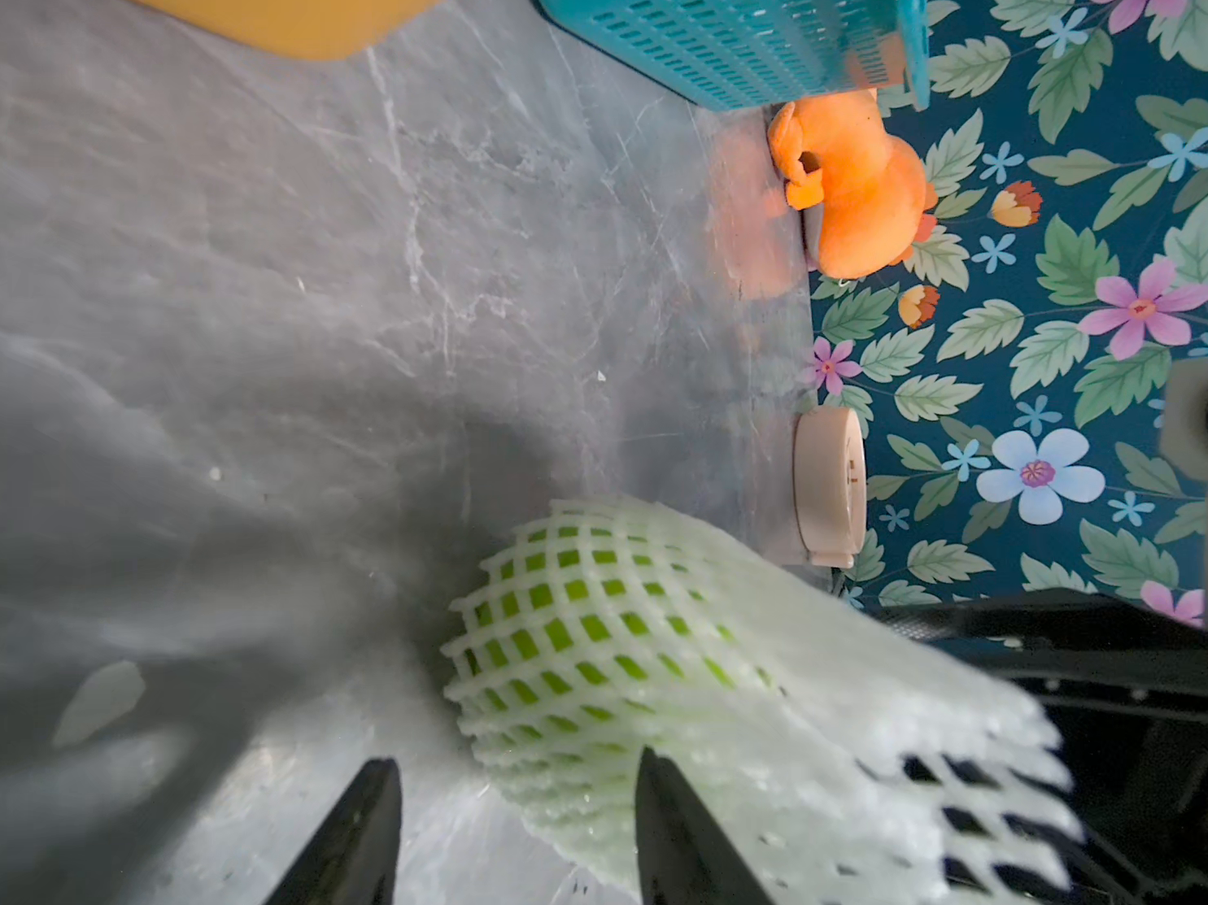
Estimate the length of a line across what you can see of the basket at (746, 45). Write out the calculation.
Physical size ≈ 11.6 cm
Edges: (599, 48), (926, 48)
Size in pixels = 926 - 599 = 327 px
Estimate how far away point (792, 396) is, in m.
0.493
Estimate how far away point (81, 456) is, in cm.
8.6
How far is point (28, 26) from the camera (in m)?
0.083
